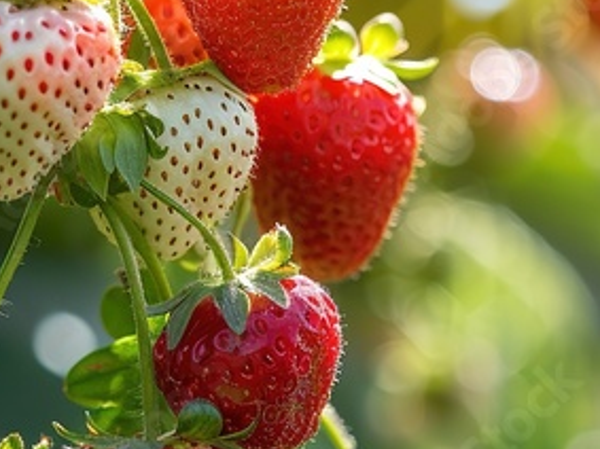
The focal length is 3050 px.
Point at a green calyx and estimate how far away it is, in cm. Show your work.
Pixel: (145, 447)
Edges: (64, 439), (253, 424)
Size in pixels = √((253 − 64)² + (439 − 424)²) = 190 px
Physical size ≈ 2.9 cm
Depth = focal length × physical size ÷ size in pixels = 3050 × 2.9 ÷ 190 = 46.6 cm
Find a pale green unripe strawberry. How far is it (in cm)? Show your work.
Pixel: (191, 159)
Edges: (162, 257), (219, 77)
Size in pixels = √((219 − 162)² + (257 − 77)²) = 189 px
Physical size ≈ 2.9 cm
Depth = focal length × physical size ÷ size in pixels = 3050 × 2.9 ÷ 189 = 46.8 cm
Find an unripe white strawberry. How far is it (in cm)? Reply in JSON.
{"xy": [5, 83], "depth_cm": 44.8}
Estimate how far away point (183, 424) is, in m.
0.47
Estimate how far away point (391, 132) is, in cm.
52.8
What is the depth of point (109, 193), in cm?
45.8
